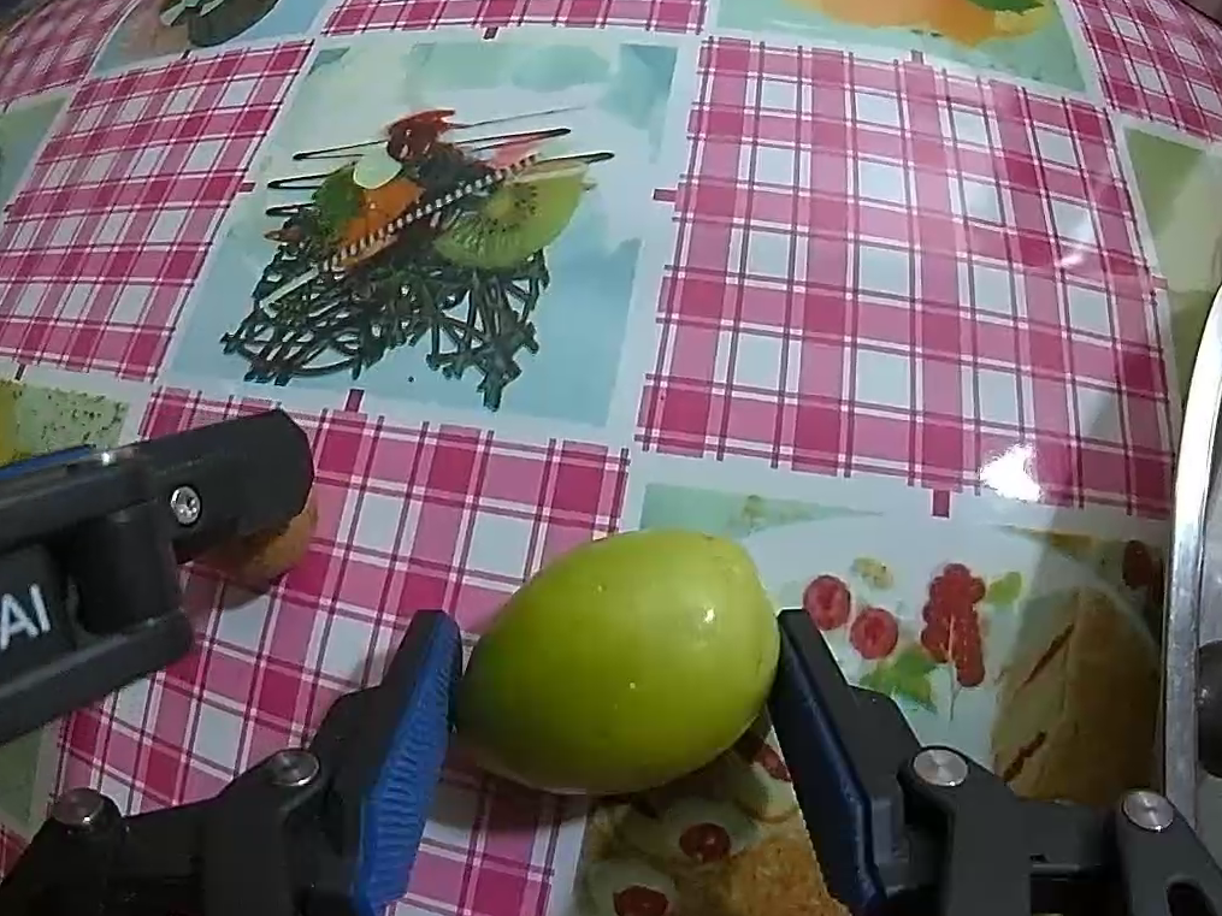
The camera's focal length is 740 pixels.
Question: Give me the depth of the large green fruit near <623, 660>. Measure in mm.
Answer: About 94 mm.

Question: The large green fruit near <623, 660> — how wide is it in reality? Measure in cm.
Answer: 4.7 cm or so.

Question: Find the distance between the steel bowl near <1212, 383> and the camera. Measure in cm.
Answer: Looks like 10.0 cm.

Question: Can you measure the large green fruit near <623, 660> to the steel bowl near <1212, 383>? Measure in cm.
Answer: Just about 11.5 cm.

